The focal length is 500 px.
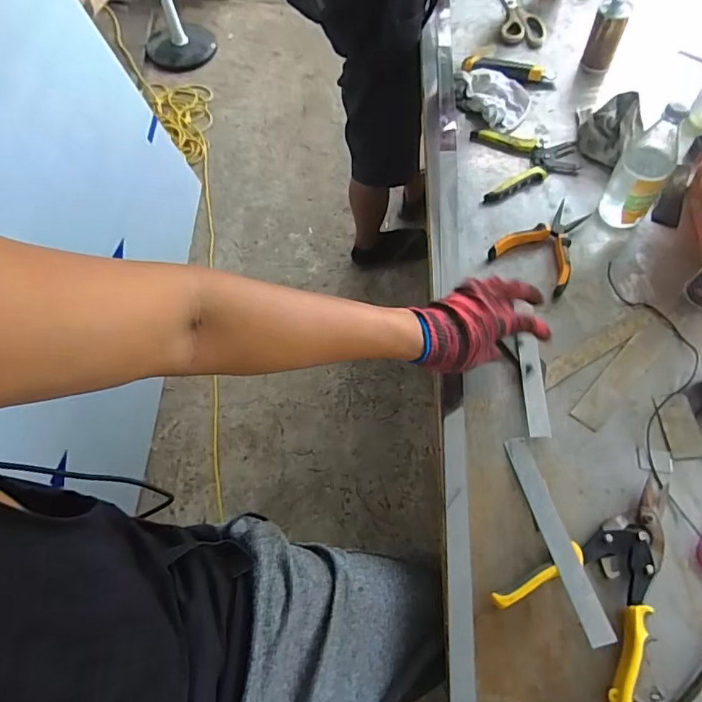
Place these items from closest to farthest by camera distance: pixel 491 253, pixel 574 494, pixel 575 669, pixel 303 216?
pixel 575 669
pixel 574 494
pixel 491 253
pixel 303 216

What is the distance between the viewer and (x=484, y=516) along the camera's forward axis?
53.7 cm

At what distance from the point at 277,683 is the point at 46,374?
365mm

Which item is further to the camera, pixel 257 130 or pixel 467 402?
pixel 257 130

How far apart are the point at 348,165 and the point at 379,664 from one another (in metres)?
1.73

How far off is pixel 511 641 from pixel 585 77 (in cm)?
88.2

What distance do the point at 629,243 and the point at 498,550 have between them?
18.80 inches

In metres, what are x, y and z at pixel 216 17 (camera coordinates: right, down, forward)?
(-0.556, -1.406, 2.313)

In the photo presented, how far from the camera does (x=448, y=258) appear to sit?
0.73 m

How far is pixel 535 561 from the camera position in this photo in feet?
1.65

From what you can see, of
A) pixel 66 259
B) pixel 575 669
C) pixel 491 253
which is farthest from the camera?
pixel 491 253

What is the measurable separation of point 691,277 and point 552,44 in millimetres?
518

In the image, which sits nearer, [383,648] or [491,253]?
[383,648]

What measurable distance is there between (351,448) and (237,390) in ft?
1.24

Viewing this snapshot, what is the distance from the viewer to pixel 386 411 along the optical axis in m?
1.41

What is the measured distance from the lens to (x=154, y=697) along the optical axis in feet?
1.16

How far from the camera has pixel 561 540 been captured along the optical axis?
1.651 feet

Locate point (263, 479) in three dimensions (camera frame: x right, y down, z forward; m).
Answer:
(-0.231, 0.353, 1.343)

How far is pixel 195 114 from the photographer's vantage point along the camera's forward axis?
2062mm

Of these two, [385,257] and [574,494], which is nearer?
[574,494]

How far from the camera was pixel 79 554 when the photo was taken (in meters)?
0.29

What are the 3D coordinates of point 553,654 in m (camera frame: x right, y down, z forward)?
(0.202, 0.303, 0.459)

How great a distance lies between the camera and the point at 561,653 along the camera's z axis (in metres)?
0.46
